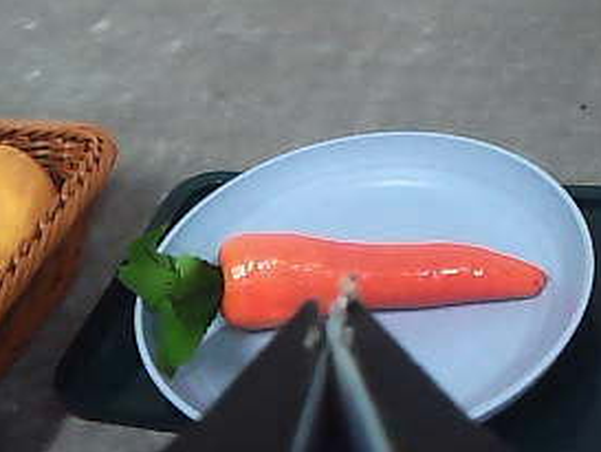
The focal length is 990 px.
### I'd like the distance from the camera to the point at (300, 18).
about 25.8 inches

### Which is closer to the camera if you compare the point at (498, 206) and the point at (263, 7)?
the point at (498, 206)

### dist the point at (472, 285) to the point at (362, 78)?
about 8.3 inches

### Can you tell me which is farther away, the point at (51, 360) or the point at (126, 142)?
the point at (126, 142)

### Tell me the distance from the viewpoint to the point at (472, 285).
about 16.2 inches

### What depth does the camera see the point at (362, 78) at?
about 23.1 inches

